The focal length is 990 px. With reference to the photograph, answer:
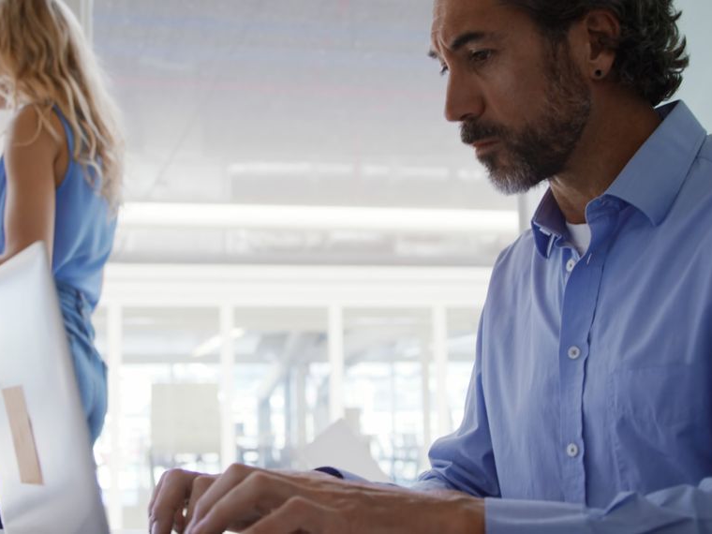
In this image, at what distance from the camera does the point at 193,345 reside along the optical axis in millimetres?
6090

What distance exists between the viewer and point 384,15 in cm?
416

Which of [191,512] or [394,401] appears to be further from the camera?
[394,401]

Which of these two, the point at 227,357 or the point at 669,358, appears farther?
the point at 227,357

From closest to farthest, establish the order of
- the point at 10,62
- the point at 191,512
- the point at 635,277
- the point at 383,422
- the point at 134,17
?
the point at 191,512 < the point at 635,277 < the point at 10,62 < the point at 134,17 < the point at 383,422

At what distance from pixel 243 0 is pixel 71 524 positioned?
3.63 metres

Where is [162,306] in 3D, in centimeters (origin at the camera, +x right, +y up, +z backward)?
(-115, -24, -586)

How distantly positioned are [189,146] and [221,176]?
34 cm

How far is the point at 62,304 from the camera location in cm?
154

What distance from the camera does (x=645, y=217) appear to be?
857mm

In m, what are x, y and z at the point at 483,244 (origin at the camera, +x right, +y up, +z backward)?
(0.79, 0.14, -6.16)

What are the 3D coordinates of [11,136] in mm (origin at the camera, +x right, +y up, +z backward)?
(-540, 205, -1544)

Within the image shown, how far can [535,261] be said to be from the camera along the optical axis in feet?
3.35

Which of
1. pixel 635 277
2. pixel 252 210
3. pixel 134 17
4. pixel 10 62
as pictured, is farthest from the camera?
pixel 252 210

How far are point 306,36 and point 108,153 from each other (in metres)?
2.71

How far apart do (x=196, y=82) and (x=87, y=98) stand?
2.88m

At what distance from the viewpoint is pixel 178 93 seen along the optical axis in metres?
4.57

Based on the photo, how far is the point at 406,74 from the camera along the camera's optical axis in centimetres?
459

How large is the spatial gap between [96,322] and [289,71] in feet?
7.26

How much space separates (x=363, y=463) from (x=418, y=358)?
4.68 metres

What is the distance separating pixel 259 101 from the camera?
4.69m

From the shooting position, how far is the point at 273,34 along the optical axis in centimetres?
427

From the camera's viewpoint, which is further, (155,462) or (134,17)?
(155,462)
